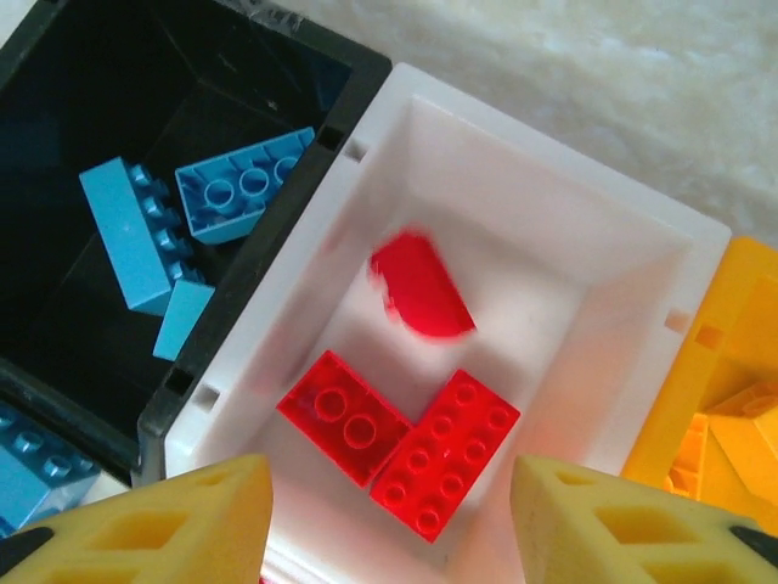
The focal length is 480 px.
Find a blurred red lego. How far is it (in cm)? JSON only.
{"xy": [421, 287], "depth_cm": 19.6}
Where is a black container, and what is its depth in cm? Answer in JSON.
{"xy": [73, 110], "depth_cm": 18.7}
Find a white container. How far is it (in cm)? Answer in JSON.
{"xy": [632, 243], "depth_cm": 16.7}
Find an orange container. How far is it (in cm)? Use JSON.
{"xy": [729, 402], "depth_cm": 20.7}
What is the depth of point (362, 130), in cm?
15.4
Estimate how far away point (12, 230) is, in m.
0.19
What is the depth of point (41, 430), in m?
0.20
